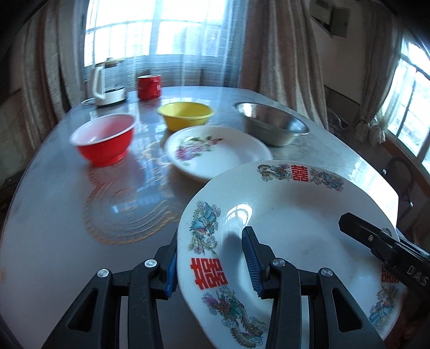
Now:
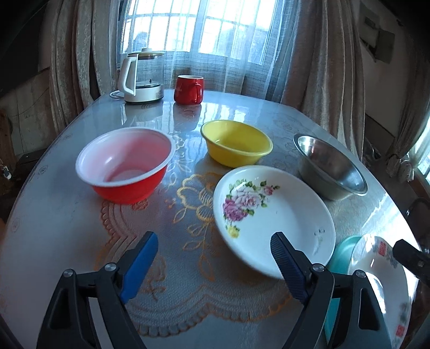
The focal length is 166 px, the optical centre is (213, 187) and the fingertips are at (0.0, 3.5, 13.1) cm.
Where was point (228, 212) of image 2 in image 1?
[180, 155]
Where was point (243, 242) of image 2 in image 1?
[193, 170]
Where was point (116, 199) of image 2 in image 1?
[99, 161]
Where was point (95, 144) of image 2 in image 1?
[83, 128]
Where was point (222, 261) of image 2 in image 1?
[180, 185]
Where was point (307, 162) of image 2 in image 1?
[248, 120]
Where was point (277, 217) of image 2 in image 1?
[221, 155]
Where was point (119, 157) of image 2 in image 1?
[99, 137]
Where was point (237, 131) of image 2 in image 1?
[186, 107]
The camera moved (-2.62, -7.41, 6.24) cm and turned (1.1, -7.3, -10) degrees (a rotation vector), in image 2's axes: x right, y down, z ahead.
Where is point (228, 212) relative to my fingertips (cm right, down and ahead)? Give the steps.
In image 1: (180, 155)
Lens distortion: small
Without the rotation = (180, 155) rotated by (-1.1, 7.3, 10) degrees = (207, 155)
Disparity in y = 155 - 212 = -57 px
Pixels from centre = 155 - 187 = -32 px
Depth = (focal length * move down - pixels from centre * move ahead) / disparity = (166 * (-7.41) - (-32) * 6.24) / (-57) = (-1230.06 - (-199.68)) / (-57) = -1030.38 / (-57) = 18.1 cm
Right of the camera = (x - centre x) * depth / focal length = (228 - 213) * 18.1 / 166 = 1.6 cm
Down from the camera = (y - centre y) * depth / focal length = (212 - 187) * 18.1 / 166 = 2.7 cm
Offset = (right, down, depth) - fingertips = (1.6, 2.7, 18.1) - (0.0, 3.5, 13.1) = (1.6, -0.8, 5.0) cm
If I closed now, would that point be between the fingertips? no
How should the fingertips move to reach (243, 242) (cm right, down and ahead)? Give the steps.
In image 1: (193, 170)
Lens distortion: small
Without the rotation = (193, 170) rotated by (-1.1, 7.3, 10) degrees = (217, 172)
Disparity in y = 172 - 242 = -70 px
Pixels from centre = 172 - 187 = -15 px
Depth = (focal length * move down - pixels from centre * move ahead) / disparity = (166 * (-7.41) - (-15) * 6.24) / (-70) = (-1230.06 - (-93.6)) / (-70) = -1136.46 / (-70) = 16.2 cm
Right of the camera ≈ 3.1 cm
Down from the camera ≈ 5.7 cm
Offset = (right, down, depth) - fingertips = (3.1, 5.7, 16.2) - (0.0, 3.5, 13.1) = (3.1, 2.2, 3.1) cm
If I closed now, would that point be between the fingertips? no
